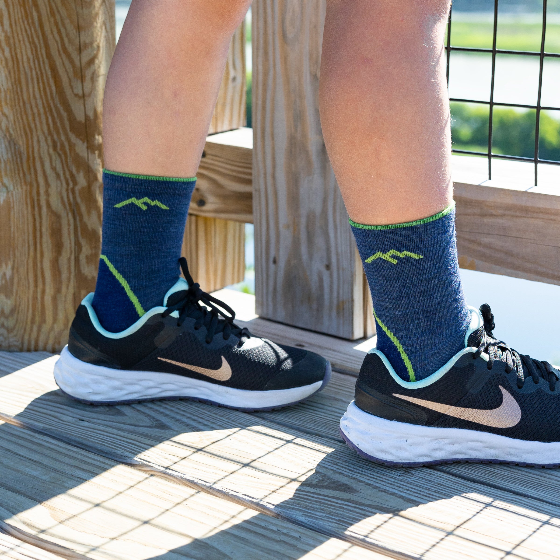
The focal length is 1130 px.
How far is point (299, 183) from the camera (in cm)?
129.7
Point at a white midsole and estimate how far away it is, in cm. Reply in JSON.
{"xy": [159, 387], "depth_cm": 113.7}
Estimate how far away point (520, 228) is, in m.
1.202
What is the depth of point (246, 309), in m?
1.420
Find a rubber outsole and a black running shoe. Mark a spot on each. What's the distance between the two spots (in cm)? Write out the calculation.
Rubber outsole: at (205, 401), depth ≈ 114.1 cm
Black running shoe: at (184, 357), depth ≈ 112.4 cm
Offset in the image plane ≈ 5.0 cm
Depth offset = 114.1 - 112.4 = 1.7 cm
Distance = √(offset in the image plane² + depth offset²) = √(5.0² + 1.7²) = 5.3 cm
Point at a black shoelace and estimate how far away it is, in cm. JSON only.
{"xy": [205, 315], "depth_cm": 114.5}
